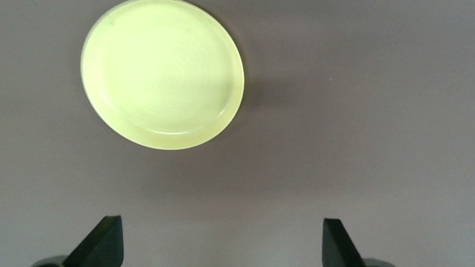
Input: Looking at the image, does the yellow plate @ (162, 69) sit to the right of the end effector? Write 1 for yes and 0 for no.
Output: 0
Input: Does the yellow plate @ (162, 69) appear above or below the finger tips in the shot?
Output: above
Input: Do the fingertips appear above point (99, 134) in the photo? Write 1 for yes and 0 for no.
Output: 0
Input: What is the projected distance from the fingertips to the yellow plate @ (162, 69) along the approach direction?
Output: 0.247 meters
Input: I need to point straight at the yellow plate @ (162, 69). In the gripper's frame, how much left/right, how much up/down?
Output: left 0.087 meters and up 0.069 meters
